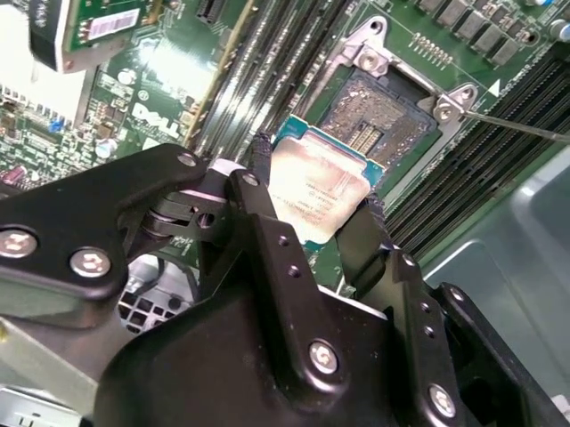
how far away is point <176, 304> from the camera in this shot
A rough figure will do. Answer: About 297 millimeters
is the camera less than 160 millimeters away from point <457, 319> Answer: Yes
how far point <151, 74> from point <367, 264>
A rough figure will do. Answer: About 141 millimeters
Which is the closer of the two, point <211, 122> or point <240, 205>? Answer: Point <240, 205>
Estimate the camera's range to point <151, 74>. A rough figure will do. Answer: About 178 millimeters
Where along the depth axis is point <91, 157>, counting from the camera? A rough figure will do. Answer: About 208 millimeters
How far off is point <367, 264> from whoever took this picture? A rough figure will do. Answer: About 130 millimeters
